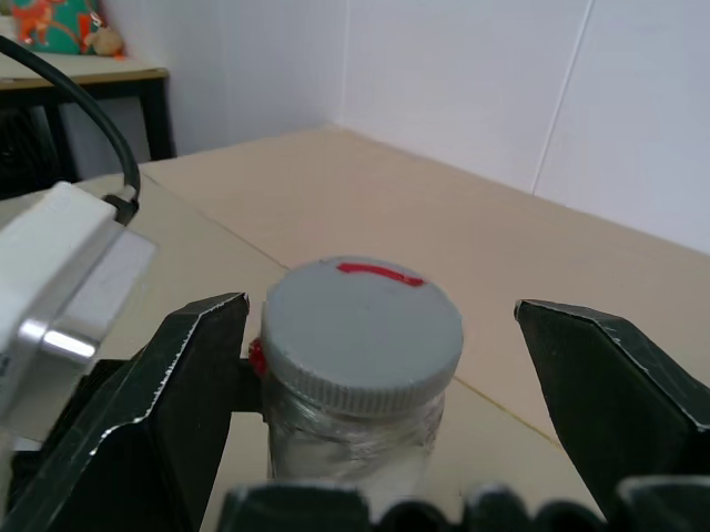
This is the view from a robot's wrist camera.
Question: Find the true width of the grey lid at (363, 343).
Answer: 4.0 cm

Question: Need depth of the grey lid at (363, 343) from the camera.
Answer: 8.1 cm

